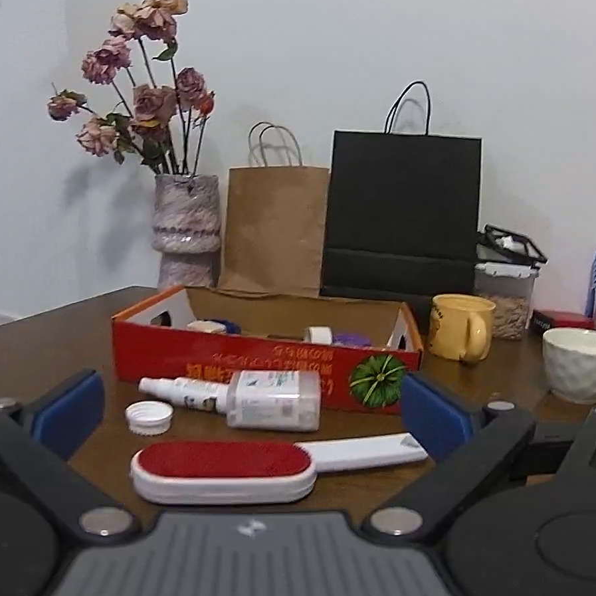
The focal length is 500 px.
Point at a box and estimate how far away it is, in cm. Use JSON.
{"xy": [154, 342], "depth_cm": 50.6}
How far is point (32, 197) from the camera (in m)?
1.176
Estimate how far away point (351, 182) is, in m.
0.795
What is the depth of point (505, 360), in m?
0.632
